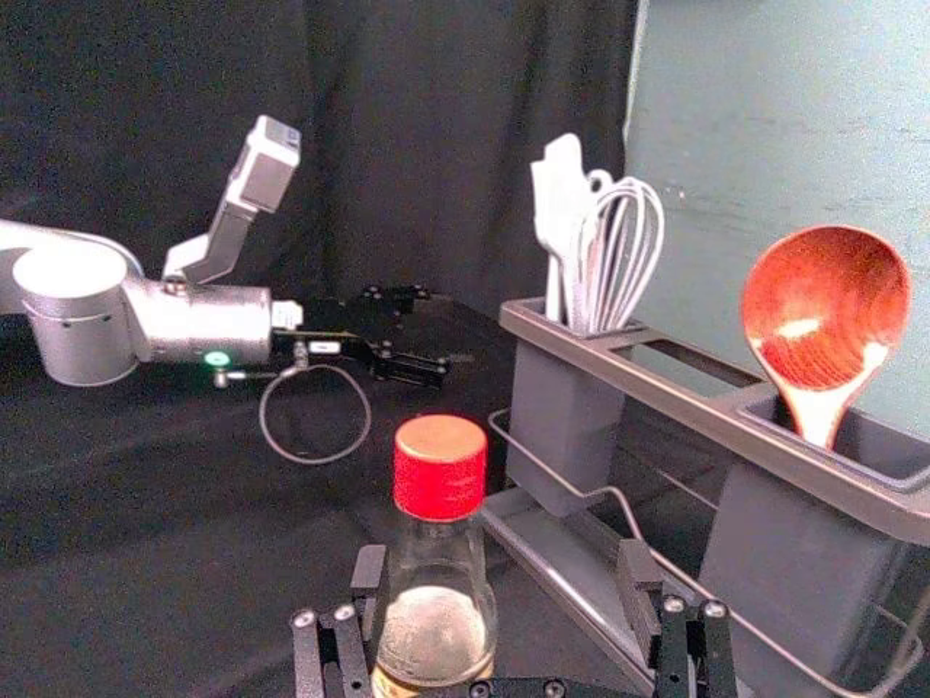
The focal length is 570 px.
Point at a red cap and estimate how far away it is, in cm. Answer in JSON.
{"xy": [441, 450], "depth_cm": 17.6}
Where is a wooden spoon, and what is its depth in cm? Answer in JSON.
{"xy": [829, 291], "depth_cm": 24.3}
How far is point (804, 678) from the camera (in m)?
0.230
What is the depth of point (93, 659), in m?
0.295
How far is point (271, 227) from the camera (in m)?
0.796
